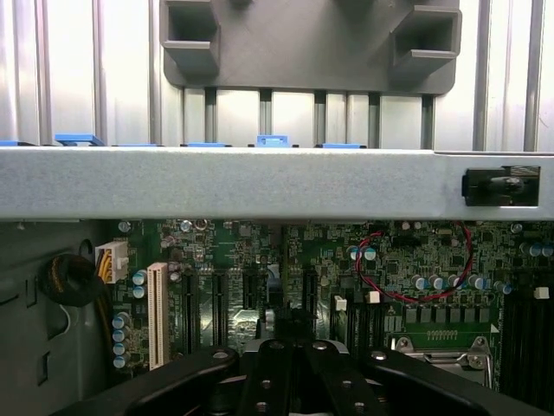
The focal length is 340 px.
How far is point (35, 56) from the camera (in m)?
0.239
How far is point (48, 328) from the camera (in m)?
0.178
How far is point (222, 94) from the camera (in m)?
0.244
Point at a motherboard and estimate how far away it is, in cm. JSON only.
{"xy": [223, 270], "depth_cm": 23.3}
